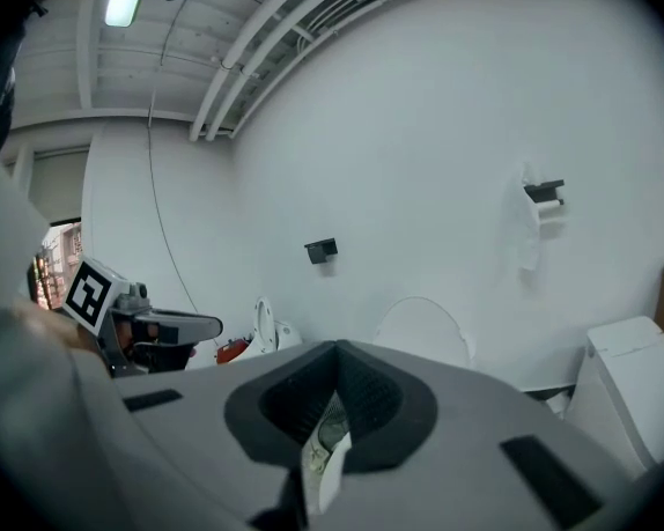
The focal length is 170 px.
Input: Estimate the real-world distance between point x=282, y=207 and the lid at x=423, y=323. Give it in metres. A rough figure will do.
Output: 1.2
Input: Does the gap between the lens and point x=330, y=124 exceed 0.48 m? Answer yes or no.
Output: yes
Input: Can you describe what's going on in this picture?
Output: A wide-angle view looks out over a grey gripper with dark pads, with another handheld device bearing a black-and-white square marker on the left. Beyond them are a plain white wall with two dark holders, one with white paper hanging from it, and some white toilet fixtures below. Pipes and a bright light run along the ceiling.
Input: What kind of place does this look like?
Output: A white-walled room with toilets.
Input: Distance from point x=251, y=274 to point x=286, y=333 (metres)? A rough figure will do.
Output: 0.9
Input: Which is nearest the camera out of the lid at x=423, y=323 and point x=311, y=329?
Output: lid at x=423, y=323
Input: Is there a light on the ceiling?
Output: Yes, near the top left.
